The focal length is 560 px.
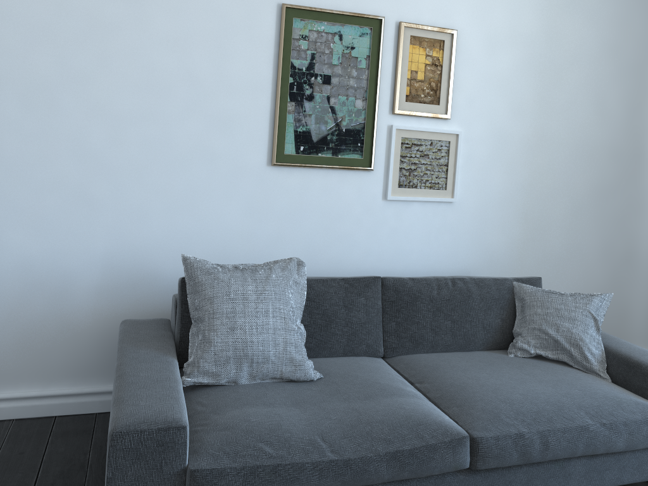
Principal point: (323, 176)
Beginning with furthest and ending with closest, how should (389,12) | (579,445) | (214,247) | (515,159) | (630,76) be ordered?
(630,76)
(515,159)
(389,12)
(214,247)
(579,445)

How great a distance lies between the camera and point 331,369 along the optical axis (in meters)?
2.34

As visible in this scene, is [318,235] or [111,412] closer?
[111,412]

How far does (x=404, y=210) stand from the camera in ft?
10.1

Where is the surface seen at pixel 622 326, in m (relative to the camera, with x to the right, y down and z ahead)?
(1.95, 0.98, 3.64)

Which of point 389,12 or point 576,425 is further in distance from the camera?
point 389,12

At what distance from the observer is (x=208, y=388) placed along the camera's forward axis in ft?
6.89

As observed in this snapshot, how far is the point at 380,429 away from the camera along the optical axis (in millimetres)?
1900

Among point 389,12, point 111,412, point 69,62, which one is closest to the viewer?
point 111,412

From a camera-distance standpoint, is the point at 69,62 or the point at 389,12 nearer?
the point at 69,62

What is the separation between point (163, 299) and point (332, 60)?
4.82 feet

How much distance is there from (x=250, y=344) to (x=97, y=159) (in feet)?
3.77

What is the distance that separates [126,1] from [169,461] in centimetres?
195

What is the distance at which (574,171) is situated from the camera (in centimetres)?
344

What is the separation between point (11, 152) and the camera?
96.9 inches

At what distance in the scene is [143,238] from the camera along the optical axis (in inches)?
105

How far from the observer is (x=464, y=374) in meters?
2.39

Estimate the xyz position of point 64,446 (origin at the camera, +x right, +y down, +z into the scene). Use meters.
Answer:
(-1.09, 1.13, 2.33)

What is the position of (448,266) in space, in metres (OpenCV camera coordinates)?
(0.71, 0.52, 3.20)

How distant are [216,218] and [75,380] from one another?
0.99m

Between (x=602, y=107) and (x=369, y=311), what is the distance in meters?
2.05

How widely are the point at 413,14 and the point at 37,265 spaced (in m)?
2.26

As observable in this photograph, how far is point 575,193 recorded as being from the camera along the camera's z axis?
11.3ft
